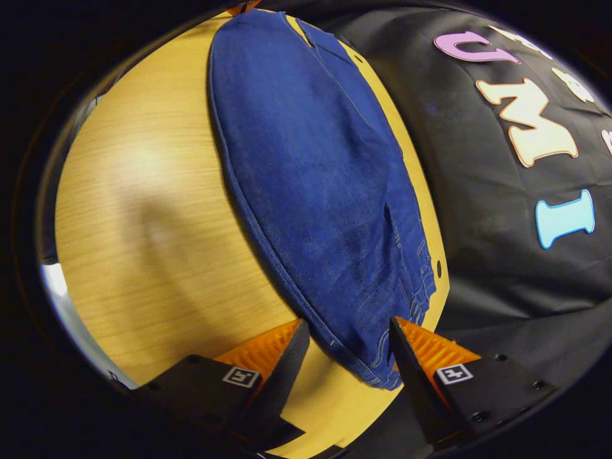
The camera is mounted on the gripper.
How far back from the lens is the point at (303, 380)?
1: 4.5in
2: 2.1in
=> 1: 4.5in
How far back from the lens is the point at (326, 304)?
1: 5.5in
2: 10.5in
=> 1: 5.5in
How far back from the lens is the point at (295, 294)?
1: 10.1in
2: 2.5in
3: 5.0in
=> 3: 5.0in
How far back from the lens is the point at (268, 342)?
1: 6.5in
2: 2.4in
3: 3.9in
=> 3: 3.9in
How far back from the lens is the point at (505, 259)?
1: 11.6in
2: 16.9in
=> 2: 16.9in
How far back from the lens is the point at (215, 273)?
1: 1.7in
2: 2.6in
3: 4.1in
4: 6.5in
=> 3: 4.1in
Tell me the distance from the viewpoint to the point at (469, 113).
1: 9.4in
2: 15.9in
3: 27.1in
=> 2: 15.9in
